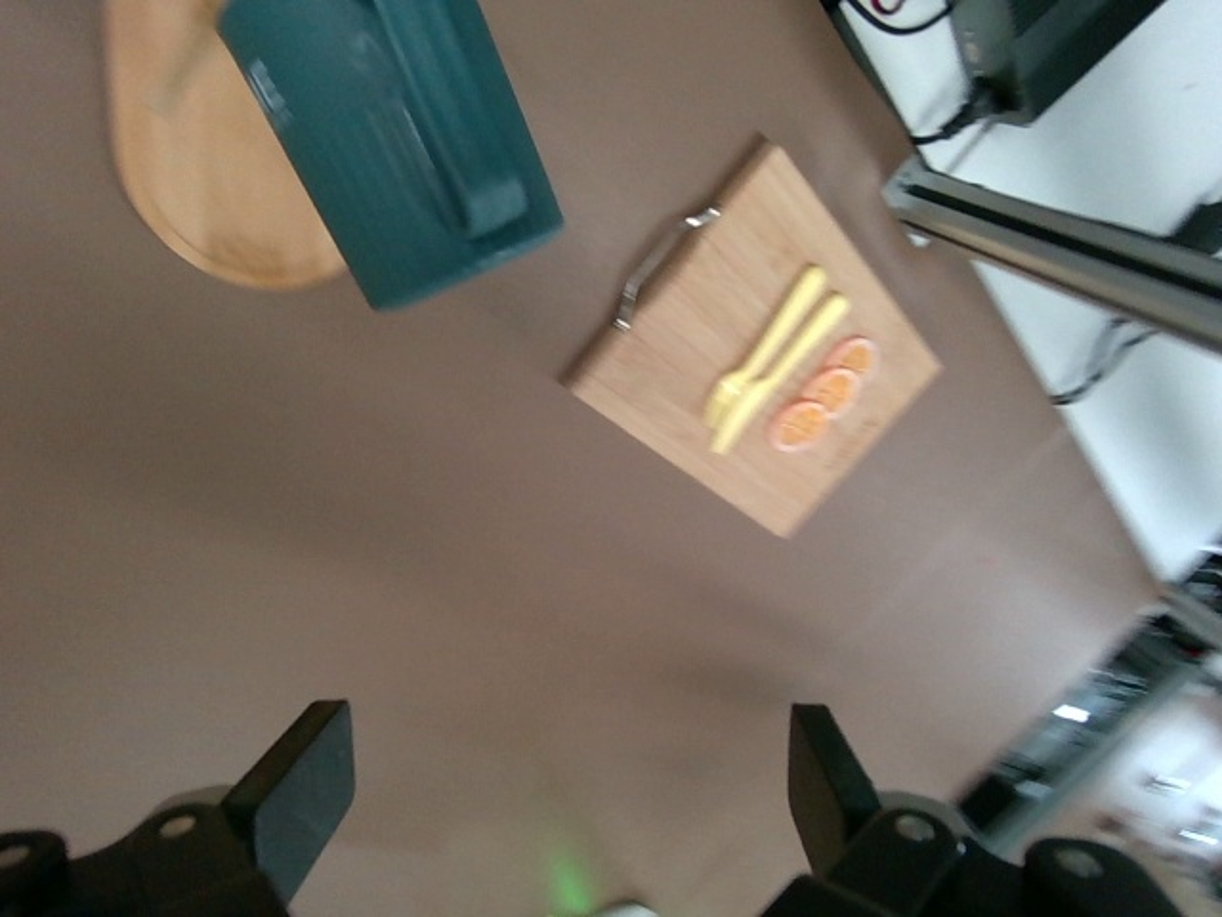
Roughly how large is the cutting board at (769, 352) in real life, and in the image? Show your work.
Actual size ~ 23.8 cm
Opposite edges: (676, 465), (856, 250)
Size in pixels = sqrt((856 - 676)**2 + (465 - 250)**2) = 280 px
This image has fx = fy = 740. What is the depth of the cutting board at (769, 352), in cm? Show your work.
Depth = focal length * actual size / size in pixels = 740 * 23.8 / 280 = 62.9 cm
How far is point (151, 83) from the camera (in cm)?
37.3
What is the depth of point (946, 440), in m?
0.847
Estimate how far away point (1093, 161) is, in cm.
71.9
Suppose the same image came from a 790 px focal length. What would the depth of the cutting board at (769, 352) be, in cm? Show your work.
Depth = focal length * actual size / size in pixels = 790 * 23.8 / 280 = 67.2 cm
